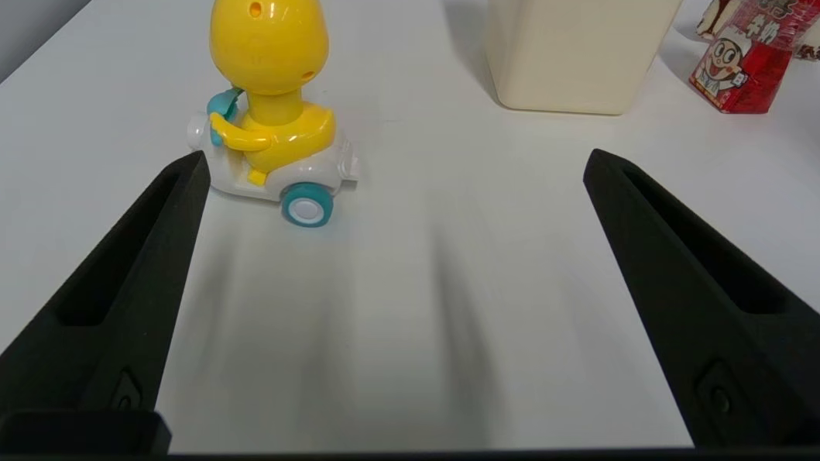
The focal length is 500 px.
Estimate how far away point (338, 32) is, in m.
0.428
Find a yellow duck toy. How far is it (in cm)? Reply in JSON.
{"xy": [267, 18], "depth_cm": 19.9}
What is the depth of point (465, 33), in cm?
43.5
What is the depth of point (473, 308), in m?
0.221
